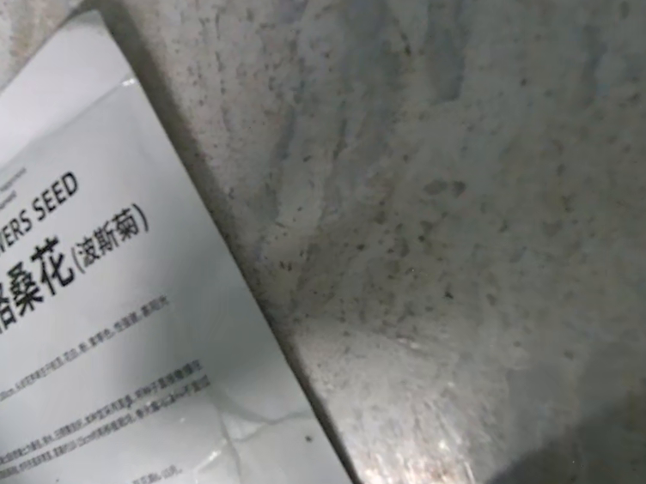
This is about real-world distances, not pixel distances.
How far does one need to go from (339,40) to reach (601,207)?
44 mm

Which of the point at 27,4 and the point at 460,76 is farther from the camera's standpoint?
the point at 27,4

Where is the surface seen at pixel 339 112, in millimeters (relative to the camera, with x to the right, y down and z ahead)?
(2, -20, 95)

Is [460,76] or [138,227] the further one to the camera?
[138,227]

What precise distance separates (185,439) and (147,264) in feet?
0.11

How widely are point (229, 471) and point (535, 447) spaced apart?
0.183 ft

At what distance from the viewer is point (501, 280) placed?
0.304 feet

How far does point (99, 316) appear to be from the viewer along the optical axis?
0.391 ft

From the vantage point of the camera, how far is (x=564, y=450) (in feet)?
0.31

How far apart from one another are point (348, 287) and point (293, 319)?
0.01 metres

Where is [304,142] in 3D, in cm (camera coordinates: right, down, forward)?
(-0.3, -1.6, 9.8)

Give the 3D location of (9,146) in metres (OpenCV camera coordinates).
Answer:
(-0.066, -0.019, 0.114)

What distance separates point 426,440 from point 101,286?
0.07 m

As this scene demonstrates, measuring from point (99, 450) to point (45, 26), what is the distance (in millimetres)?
87

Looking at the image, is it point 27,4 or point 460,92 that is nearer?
point 460,92

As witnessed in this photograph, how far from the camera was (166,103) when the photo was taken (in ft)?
0.34

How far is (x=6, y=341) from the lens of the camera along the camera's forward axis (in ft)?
0.43

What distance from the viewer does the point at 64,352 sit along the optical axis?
0.409 feet

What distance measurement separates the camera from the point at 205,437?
4.53 inches

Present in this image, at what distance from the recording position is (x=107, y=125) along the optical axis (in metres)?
0.10

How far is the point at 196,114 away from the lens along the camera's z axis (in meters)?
0.10
